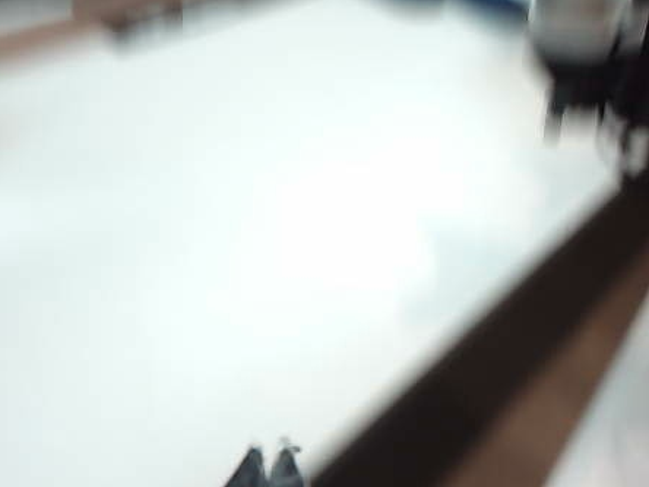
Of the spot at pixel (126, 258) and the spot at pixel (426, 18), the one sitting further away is the spot at pixel (426, 18).
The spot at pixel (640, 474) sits 0.45 m from the camera.
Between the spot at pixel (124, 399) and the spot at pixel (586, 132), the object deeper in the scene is the spot at pixel (586, 132).
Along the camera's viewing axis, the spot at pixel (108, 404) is 0.44 m out.
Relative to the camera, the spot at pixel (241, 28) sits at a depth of 0.87 m.
